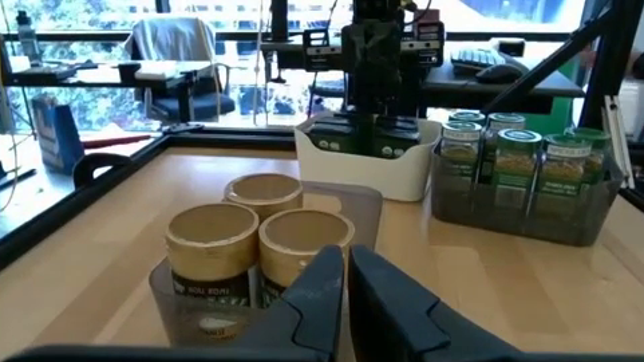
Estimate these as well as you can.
Prompt: How much distance separates the camera from the surface at (56, 34)? Tell me briefly.
Response: Estimated at 276.2 cm.

Prompt: What depth would a depth sensor at the camera report for the surface at (155, 103)? Tell me briefly.
Response: 242.4 cm from the camera.

Prompt: Is the surface at (526, 18) in excess of 200 cm from the lens?
Response: yes

Prompt: What is the distance between the surface at (526, 18) and the surface at (155, 103), measured point to point? Tell me briefly.
Response: It comes to 224.6 cm.

